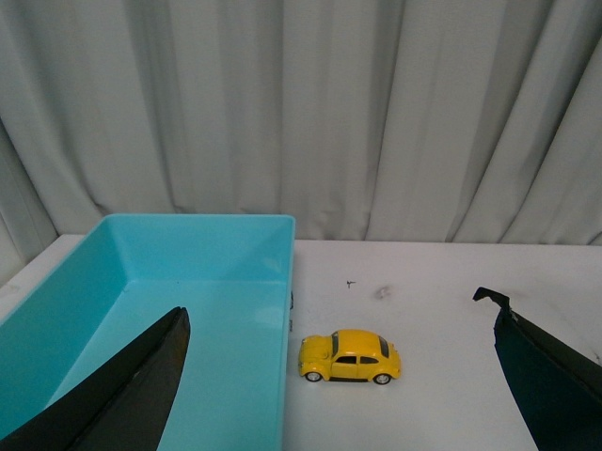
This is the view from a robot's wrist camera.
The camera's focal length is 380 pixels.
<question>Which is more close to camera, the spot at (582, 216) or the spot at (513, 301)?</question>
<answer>The spot at (513, 301).</answer>
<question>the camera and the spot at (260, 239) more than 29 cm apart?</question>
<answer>Yep</answer>
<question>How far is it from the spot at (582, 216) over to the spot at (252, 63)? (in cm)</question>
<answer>Straight line: 54 cm.</answer>
